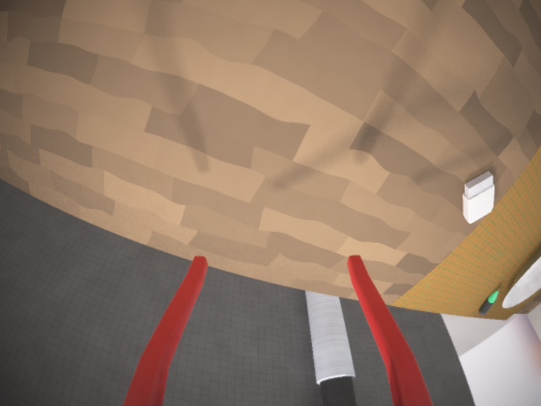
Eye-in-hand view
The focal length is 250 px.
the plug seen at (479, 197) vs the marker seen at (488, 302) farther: The marker
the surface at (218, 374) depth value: 43.3 centimetres
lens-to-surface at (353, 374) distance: 44.5 centimetres
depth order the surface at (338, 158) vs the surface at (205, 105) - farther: The surface at (338, 158)
